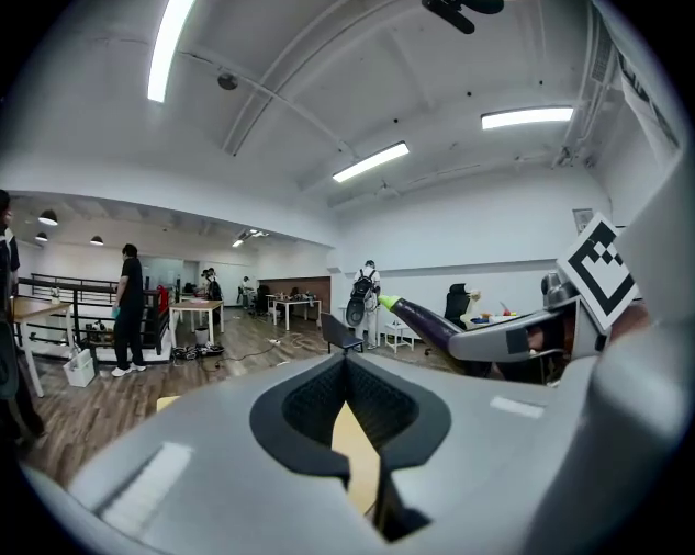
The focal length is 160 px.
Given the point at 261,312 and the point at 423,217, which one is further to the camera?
the point at 261,312

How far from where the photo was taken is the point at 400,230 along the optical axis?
11.233ft

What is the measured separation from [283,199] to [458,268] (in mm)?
3732

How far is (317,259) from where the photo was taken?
5.157 m

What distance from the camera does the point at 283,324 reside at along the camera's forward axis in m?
4.718

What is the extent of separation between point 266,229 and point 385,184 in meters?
2.404

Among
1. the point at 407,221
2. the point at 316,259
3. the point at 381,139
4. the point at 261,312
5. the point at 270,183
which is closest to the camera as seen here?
the point at 381,139

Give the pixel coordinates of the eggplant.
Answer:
(430, 320)

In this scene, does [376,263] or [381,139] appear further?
[376,263]

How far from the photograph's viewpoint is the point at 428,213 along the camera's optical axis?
3043mm

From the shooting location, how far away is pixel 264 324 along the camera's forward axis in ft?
14.801

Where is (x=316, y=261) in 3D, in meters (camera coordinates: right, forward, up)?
(-0.975, 5.174, 0.505)

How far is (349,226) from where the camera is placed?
166.09 inches

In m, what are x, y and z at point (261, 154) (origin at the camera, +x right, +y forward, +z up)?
(-1.593, 2.443, 2.306)

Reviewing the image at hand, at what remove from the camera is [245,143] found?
2020mm

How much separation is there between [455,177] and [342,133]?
221.5 cm

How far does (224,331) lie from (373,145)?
4.996 m

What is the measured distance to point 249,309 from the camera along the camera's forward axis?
588.3 centimetres
